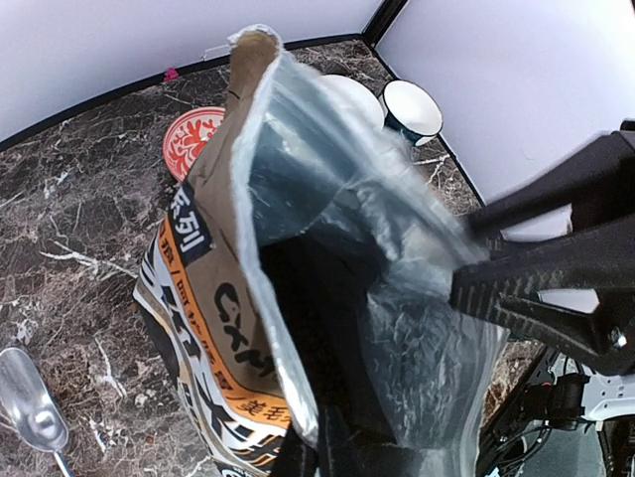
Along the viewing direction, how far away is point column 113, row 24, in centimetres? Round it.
approximately 32 cm

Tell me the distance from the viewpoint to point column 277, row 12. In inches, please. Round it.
approximately 19 in

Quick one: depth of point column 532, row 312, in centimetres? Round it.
approximately 10 cm

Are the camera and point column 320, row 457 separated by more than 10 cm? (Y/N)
N

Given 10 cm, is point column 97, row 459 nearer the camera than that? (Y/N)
N

